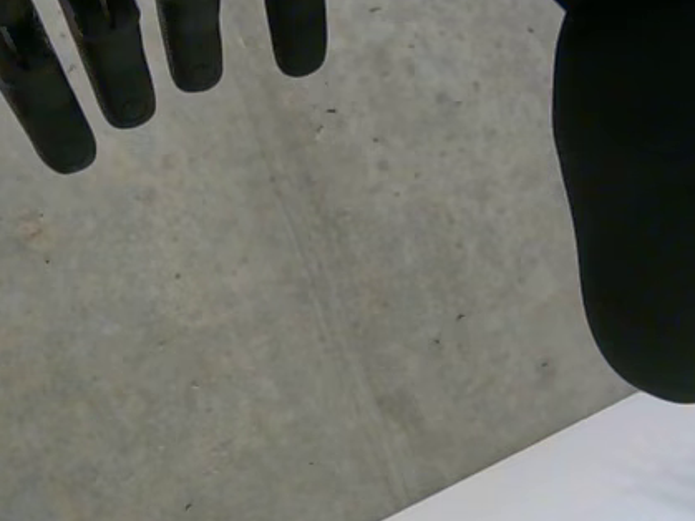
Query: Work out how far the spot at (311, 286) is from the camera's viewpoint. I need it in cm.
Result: 68.3
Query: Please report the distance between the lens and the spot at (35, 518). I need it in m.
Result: 0.587
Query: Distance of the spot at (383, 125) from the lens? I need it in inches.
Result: 28.3
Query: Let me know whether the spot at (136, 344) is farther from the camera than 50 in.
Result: No.
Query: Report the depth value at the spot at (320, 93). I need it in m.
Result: 0.702
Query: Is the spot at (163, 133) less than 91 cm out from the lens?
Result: Yes.
